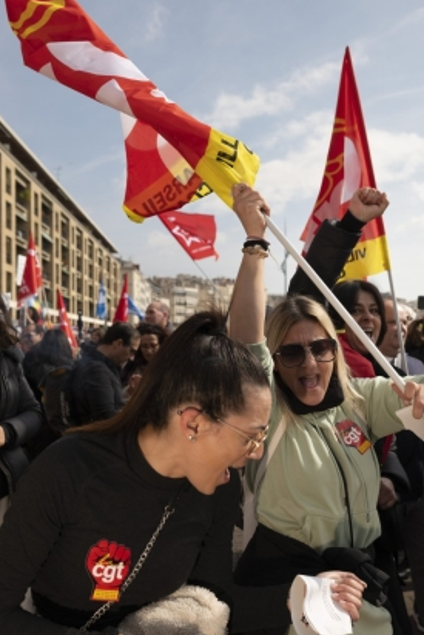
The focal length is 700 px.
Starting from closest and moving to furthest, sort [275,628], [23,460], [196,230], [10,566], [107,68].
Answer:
[10,566], [275,628], [107,68], [23,460], [196,230]

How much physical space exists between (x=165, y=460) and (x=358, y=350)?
2.05 m

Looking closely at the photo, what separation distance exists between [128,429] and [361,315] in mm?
2379

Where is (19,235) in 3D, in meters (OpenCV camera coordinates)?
(-17.21, -7.37, 63.35)

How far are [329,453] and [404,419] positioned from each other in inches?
13.4

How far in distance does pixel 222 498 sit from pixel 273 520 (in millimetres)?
421

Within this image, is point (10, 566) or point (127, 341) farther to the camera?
point (127, 341)

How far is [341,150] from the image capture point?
183 inches

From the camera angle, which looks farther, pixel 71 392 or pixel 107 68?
pixel 71 392

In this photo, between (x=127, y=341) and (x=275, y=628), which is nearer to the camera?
(x=275, y=628)

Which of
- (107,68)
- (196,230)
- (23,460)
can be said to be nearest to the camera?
(107,68)

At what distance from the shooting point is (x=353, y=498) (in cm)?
235

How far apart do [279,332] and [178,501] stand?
92 cm

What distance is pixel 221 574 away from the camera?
2.03 m

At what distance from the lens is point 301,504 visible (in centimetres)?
230

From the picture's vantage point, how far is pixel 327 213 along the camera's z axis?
4.89 meters

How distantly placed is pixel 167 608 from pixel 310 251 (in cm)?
177

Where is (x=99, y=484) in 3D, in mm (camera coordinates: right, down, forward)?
(-285, 425, 1780)

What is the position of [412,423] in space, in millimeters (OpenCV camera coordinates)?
(625, 329, 2134)

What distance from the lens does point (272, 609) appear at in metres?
2.02

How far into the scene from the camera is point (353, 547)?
232 centimetres

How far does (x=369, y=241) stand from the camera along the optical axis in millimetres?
4442

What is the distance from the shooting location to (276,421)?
2446mm
